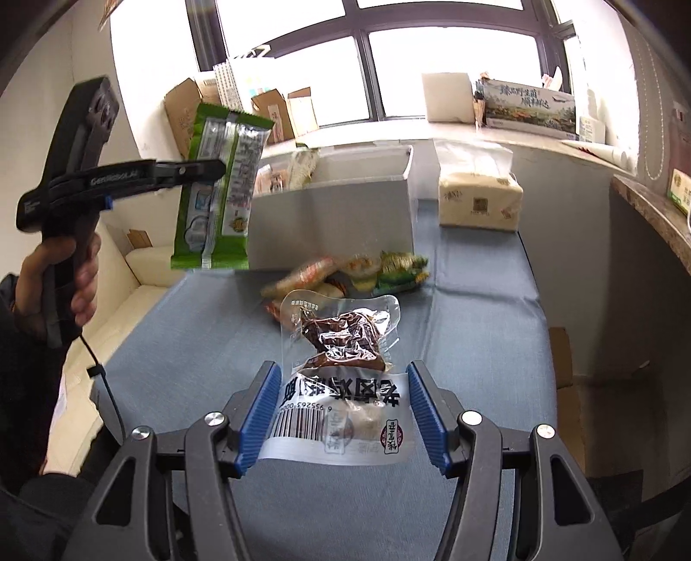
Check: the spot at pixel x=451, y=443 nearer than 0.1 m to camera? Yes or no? yes
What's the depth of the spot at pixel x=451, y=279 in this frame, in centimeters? 29.6 cm
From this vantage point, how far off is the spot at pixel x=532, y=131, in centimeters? 49.4 cm
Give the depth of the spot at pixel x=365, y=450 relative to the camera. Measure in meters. 0.092 m
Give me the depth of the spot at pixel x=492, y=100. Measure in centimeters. 48.8 cm
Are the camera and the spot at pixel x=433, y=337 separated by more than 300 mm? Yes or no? no
